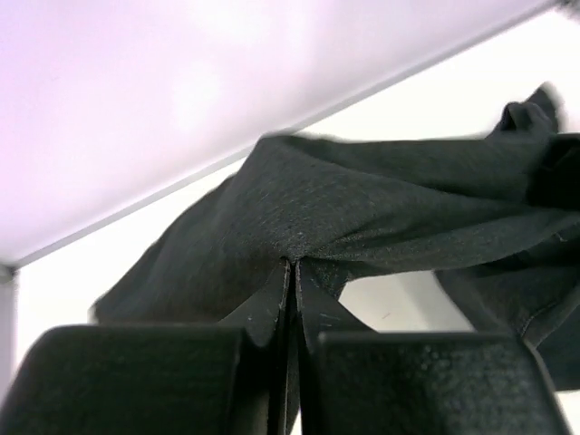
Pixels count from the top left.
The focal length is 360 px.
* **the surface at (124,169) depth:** 599 mm
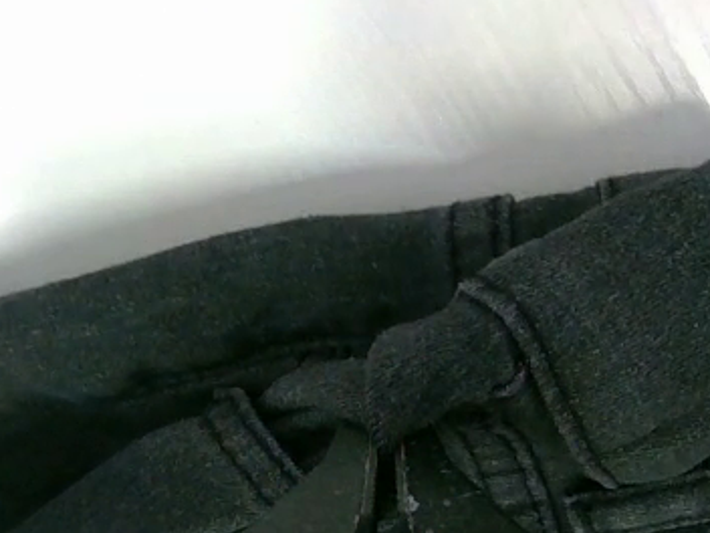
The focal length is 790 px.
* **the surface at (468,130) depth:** 163 mm
